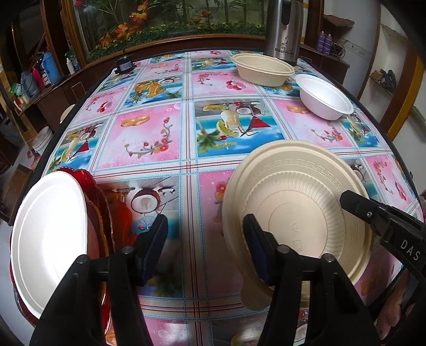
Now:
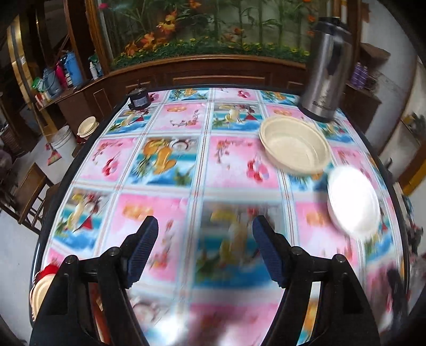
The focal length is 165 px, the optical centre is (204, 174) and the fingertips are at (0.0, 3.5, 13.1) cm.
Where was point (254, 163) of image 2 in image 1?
[232, 82]
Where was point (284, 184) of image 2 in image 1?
[260, 90]
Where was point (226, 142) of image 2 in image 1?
[206, 74]
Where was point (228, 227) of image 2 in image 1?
[220, 113]
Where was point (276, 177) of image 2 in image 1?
[252, 87]
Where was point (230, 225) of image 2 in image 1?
[221, 112]
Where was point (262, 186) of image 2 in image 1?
[242, 91]
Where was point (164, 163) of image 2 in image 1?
[155, 91]
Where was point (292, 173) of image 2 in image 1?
[265, 85]
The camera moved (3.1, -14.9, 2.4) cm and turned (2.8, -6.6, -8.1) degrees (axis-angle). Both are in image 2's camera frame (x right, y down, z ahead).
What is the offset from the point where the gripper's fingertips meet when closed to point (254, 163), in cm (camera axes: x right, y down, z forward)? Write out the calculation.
In image 1: (232, 82)
Lens distortion: too large to triangulate
Depth by eye ~ 28.0 cm
Right of the camera ~ 8.7 cm
Down from the camera ~ -1.9 cm
Offset = (right, down, depth) - fingertips = (8.7, -1.9, 28.0) - (0.0, 3.5, 13.1) = (8.7, -5.4, 14.9) cm
Between the fingers? no
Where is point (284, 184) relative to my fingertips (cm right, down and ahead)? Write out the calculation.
In image 1: (260, 90)
Lens distortion: too large to triangulate
Depth by eye ~ 25.1 cm
Right of the camera ~ 13.3 cm
Down from the camera ~ 1.6 cm
Offset = (right, down, depth) - fingertips = (13.3, 1.6, 25.1) - (0.0, 3.5, 13.1) = (13.3, -1.9, 12.0) cm
Between the fingers? no
